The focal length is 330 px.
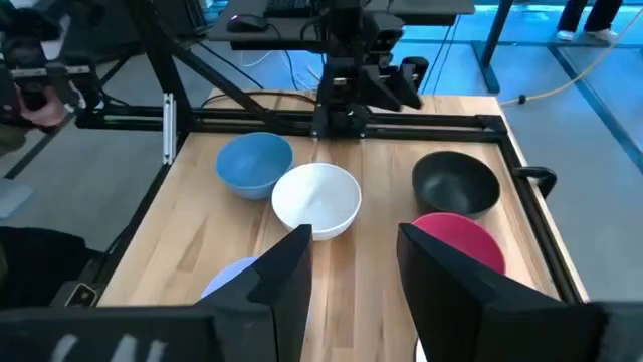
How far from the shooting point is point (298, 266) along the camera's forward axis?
0.08m

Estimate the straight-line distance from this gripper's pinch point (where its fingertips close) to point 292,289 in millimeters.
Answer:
41

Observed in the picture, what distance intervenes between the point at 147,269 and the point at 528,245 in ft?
2.16

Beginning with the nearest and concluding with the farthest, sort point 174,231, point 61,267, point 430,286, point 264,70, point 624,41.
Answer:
point 430,286, point 174,231, point 61,267, point 264,70, point 624,41

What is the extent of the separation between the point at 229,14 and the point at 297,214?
806 millimetres

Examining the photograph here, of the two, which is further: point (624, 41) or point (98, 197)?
point (624, 41)

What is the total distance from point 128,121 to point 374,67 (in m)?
0.65

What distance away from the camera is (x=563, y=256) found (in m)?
0.54

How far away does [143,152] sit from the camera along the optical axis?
201.8 cm

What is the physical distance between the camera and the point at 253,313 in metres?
0.05

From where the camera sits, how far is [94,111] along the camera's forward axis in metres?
0.79

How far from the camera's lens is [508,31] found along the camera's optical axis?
3.12m

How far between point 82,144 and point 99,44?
1.40 m

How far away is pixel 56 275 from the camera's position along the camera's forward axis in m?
0.76

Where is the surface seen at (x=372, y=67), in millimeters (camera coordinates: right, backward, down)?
(67, -483, -171)

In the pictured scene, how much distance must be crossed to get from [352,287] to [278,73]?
6.783ft

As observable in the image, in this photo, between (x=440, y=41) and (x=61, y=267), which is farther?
(x=440, y=41)

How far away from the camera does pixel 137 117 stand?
2.672 feet

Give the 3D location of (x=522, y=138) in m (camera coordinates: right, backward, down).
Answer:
(1.288, -2.126, -0.293)

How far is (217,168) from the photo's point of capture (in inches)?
23.82

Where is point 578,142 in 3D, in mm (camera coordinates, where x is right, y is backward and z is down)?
(1632, -2094, -263)

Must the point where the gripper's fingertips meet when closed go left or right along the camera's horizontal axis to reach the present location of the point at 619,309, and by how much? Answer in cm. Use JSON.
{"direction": "right", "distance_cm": 2.1}

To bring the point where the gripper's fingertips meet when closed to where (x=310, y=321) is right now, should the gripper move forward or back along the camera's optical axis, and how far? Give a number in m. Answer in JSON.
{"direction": "forward", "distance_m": 0.377}

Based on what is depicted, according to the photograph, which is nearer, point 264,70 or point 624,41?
point 264,70

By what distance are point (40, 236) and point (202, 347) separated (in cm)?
106.4

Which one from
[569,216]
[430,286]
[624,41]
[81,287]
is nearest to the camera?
[430,286]

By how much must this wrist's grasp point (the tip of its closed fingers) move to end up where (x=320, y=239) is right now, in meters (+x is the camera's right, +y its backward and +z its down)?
(-0.021, -0.438, 0.077)
